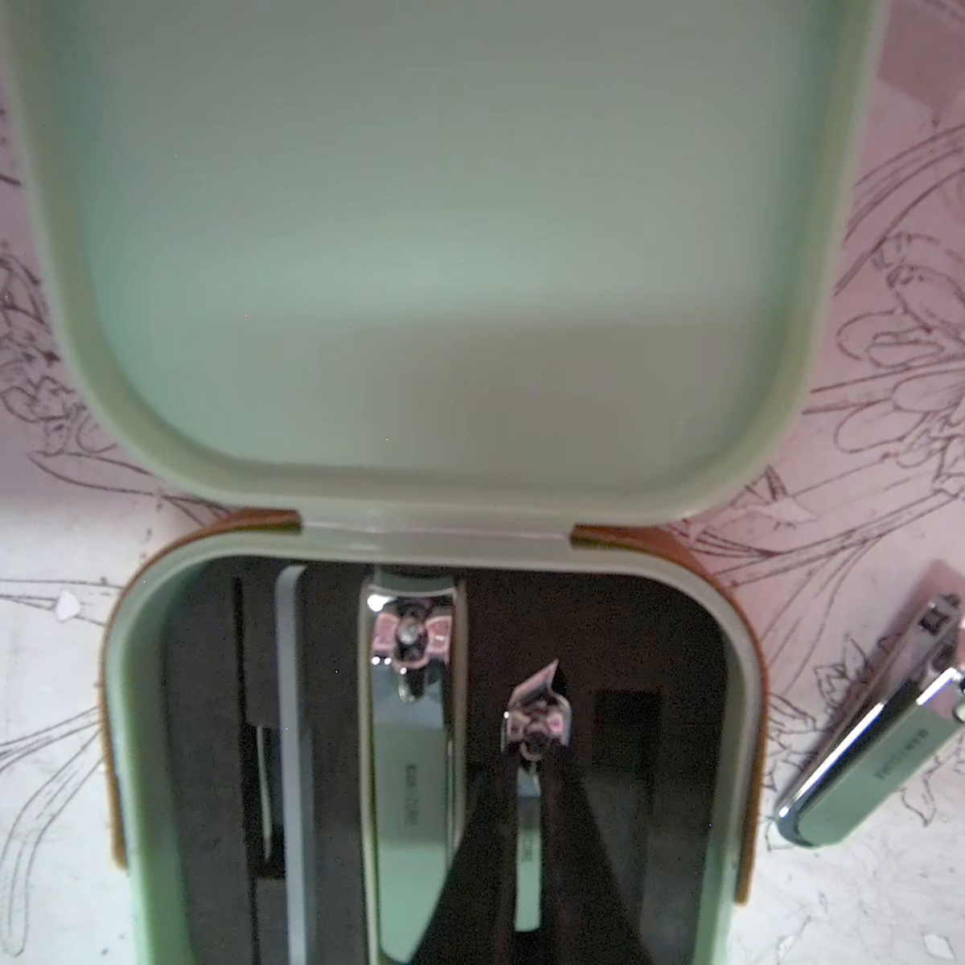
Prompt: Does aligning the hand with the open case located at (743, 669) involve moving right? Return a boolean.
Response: true

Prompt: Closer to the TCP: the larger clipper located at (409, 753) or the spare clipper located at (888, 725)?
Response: the larger clipper

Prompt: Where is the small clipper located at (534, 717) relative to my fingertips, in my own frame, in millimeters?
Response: right 0 millimetres; up 9 millimetres; forward 5 millimetres

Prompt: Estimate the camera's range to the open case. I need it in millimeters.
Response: 89 millimetres

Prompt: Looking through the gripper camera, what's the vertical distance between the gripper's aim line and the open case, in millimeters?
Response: up 21 millimetres

